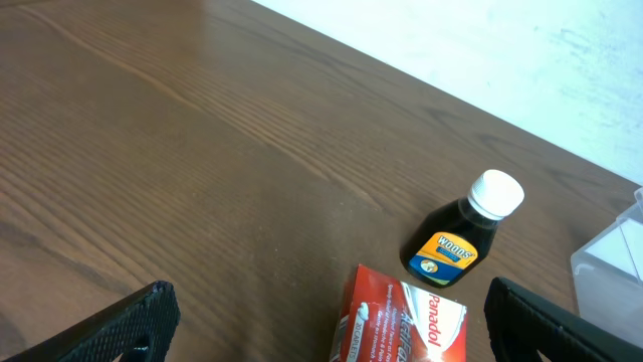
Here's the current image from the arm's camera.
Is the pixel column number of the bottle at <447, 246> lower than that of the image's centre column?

No

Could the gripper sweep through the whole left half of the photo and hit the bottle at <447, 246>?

No

